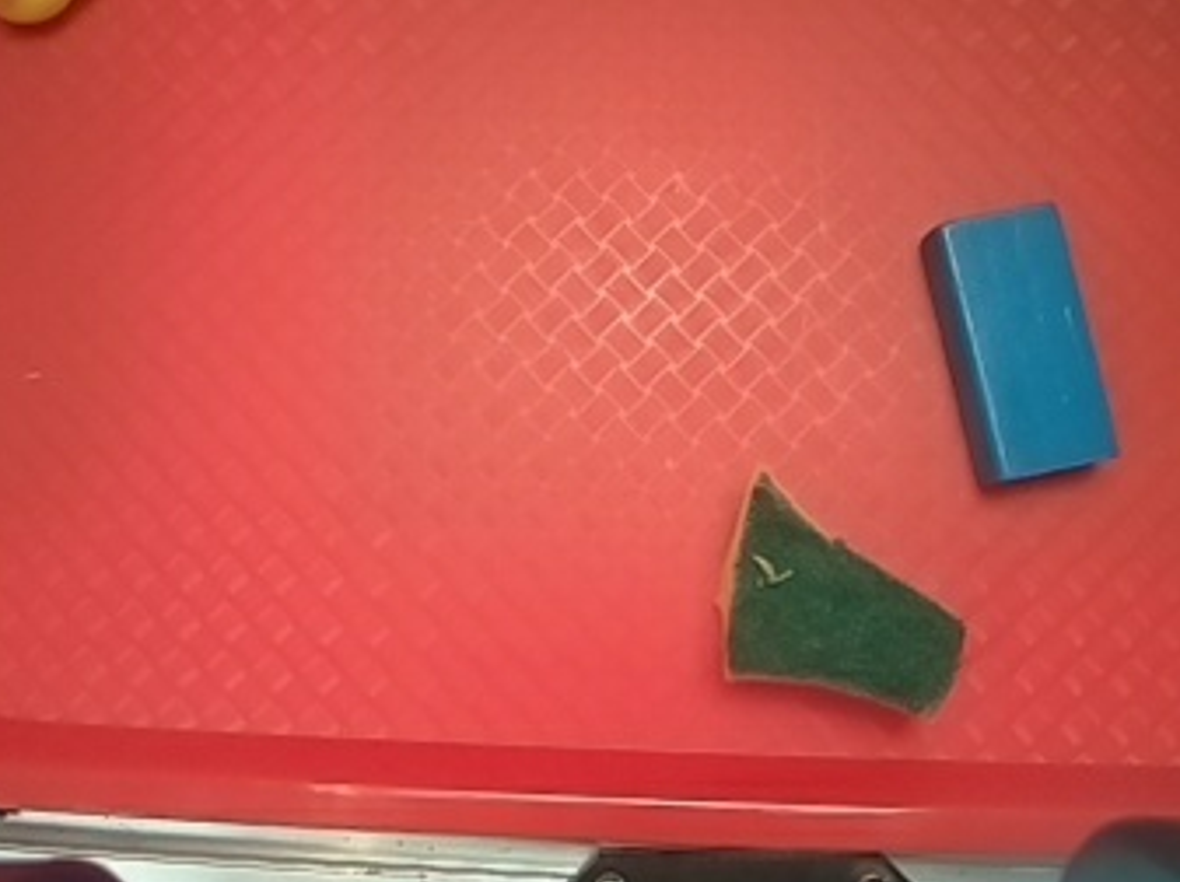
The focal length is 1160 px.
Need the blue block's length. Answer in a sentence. In the real world, the longest dimension of the blue block is about 6.3 cm.
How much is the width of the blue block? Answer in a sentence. Measured across, the blue block comes to 3.2 cm.
